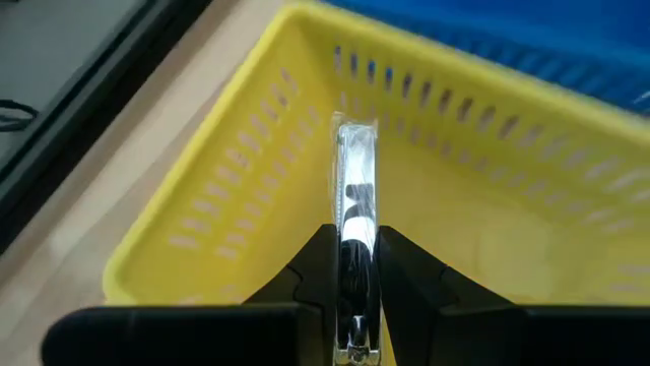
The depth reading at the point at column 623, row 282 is 5 inches.
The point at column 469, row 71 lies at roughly 4 inches from the camera.
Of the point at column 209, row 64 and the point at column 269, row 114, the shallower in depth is the point at column 269, row 114.
